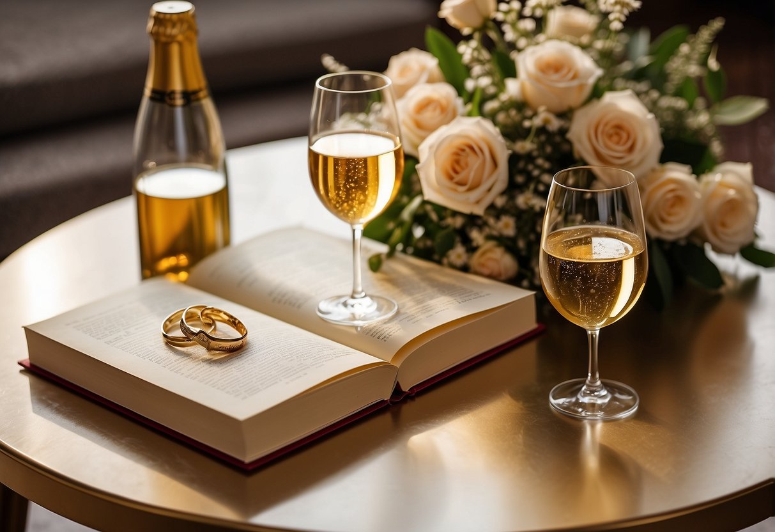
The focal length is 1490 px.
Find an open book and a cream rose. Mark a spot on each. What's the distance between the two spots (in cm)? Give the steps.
Open book: pixel (280, 344), depth: about 108.1 cm
Cream rose: pixel (463, 164), depth: about 119.3 cm
Difference in the image plane: about 19.6 cm
Depth difference = 119.3 - 108.1 = 11.2 cm
Total distance = sqrt(difference in the image plane^2 + depth difference^2) = sqrt(19.6^2 + 11.2^2) = 22.6 cm
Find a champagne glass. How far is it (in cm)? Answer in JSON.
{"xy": [593, 273], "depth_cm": 100.4}
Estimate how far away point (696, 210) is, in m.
1.228
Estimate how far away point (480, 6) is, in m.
1.319
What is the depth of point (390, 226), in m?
1.310
